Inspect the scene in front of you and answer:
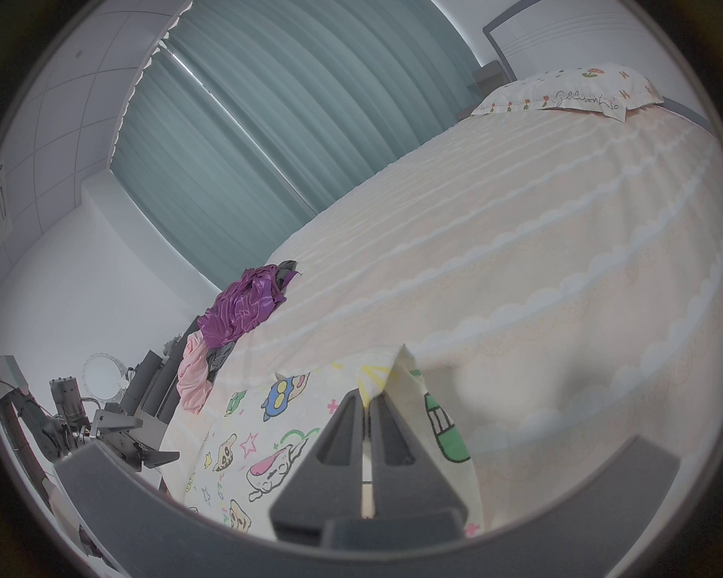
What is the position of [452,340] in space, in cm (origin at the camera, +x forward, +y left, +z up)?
(13.6, -6.9, -3.8)

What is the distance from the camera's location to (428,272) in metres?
0.20

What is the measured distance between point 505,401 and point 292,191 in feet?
5.46

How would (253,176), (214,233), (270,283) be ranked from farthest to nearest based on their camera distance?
(214,233) > (253,176) > (270,283)

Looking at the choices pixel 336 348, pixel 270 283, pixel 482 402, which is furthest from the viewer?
pixel 270 283

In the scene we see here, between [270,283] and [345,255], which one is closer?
[345,255]

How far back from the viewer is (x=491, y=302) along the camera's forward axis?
0.438 ft

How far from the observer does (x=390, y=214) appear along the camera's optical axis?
392mm

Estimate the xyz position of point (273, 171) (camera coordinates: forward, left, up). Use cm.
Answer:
(127.8, 67.5, 90.9)

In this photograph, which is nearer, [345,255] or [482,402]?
[482,402]

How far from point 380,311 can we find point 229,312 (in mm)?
475

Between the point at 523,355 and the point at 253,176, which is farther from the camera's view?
the point at 253,176

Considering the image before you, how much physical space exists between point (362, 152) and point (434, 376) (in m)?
1.47

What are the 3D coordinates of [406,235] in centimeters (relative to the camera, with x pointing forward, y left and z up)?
(28.5, -6.8, 8.2)

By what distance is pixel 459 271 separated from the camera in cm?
17.4

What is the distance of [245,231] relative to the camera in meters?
1.62

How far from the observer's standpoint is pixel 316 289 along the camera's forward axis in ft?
1.20

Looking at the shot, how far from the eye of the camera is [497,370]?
10.2 centimetres

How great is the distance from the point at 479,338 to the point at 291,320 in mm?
308

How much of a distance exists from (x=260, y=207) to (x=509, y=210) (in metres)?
1.76

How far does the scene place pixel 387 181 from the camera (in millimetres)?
663

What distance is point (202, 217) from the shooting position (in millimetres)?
1508

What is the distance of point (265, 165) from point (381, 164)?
87.6 cm
